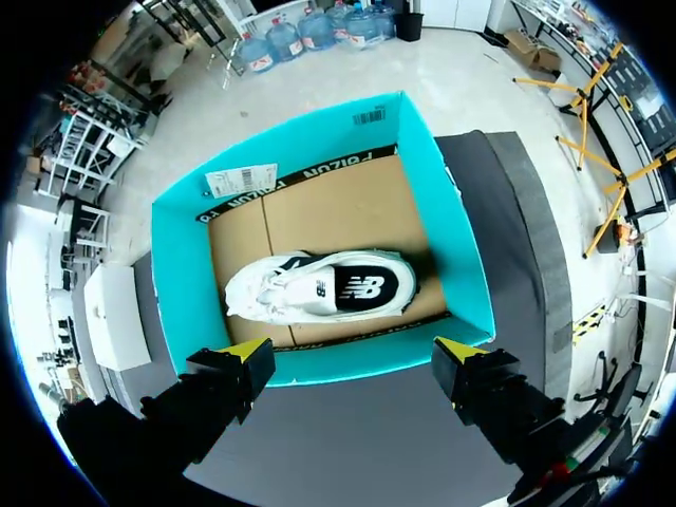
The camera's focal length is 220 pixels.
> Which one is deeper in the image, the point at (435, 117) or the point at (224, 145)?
The point at (224, 145).
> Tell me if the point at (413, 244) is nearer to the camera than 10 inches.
No.
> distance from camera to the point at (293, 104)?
~51 inches.
